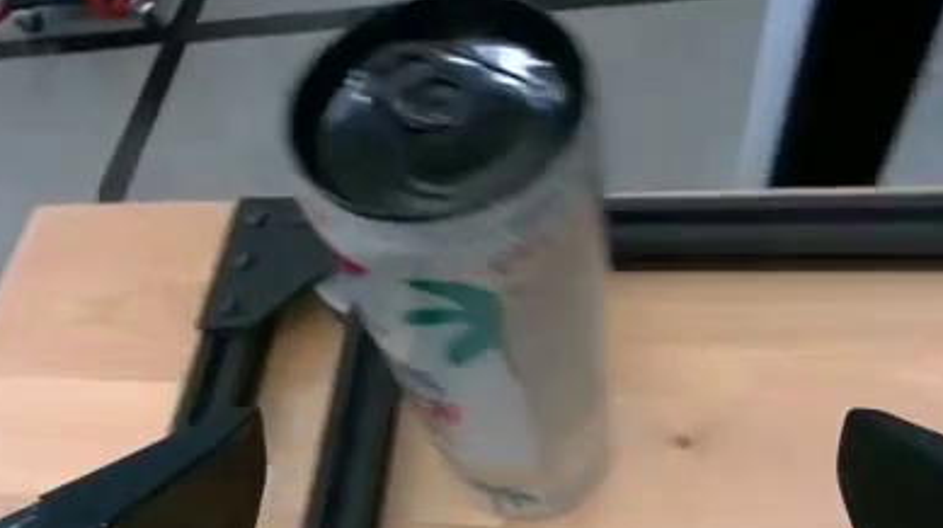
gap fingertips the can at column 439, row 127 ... 2.5 in
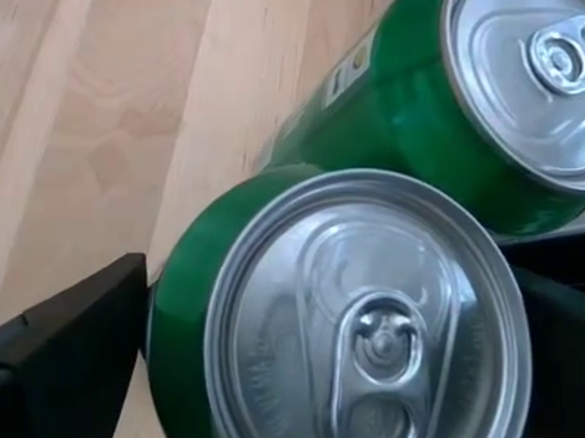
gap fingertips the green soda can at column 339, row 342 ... 1.5 in
